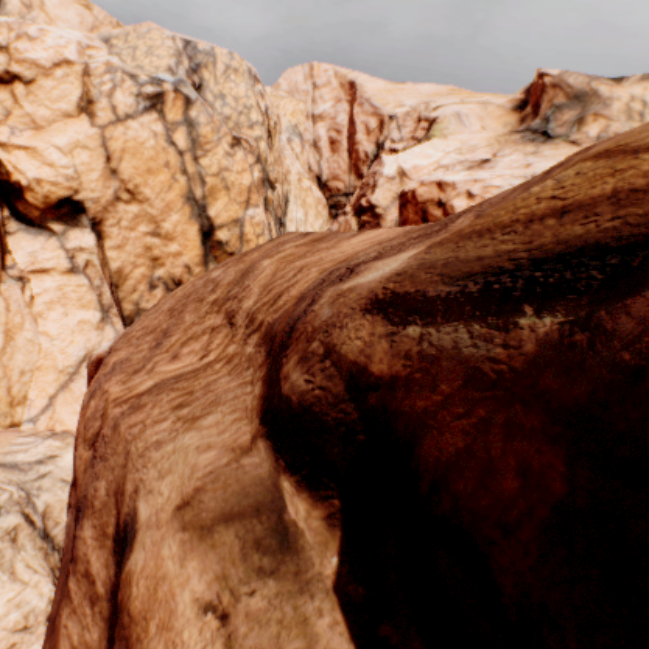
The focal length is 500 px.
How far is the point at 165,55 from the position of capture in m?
26.9

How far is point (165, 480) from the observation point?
4.43 meters

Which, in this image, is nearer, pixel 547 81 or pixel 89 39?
pixel 89 39

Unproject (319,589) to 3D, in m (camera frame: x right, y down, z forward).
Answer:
(-0.05, 1.71, 3.36)

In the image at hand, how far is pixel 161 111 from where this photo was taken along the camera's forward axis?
2566cm

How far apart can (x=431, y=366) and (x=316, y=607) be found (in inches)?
67.5

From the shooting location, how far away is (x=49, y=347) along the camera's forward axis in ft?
68.6

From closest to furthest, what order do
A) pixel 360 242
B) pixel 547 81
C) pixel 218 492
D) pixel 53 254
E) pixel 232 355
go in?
pixel 218 492 < pixel 232 355 < pixel 360 242 < pixel 53 254 < pixel 547 81

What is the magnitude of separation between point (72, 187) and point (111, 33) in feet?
37.3

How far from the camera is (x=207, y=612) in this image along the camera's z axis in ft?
10.9

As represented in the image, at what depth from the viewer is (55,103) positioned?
22845mm

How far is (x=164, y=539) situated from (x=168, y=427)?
1252 mm

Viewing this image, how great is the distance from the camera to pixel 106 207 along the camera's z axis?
2410 centimetres

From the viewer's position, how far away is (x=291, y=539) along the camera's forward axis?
371 centimetres

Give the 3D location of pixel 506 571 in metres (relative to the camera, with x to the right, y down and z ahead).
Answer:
(0.74, 1.02, 2.22)

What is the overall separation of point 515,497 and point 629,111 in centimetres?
3690

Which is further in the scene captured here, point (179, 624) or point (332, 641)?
point (179, 624)

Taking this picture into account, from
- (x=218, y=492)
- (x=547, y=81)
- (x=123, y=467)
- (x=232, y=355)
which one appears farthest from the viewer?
(x=547, y=81)

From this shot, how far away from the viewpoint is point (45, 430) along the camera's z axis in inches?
695

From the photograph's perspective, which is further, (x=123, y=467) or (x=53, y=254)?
(x=53, y=254)

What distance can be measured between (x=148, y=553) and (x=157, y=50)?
98.5 feet

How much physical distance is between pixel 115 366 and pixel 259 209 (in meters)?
25.7

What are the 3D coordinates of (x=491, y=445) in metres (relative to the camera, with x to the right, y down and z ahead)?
(0.73, 0.54, 2.36)
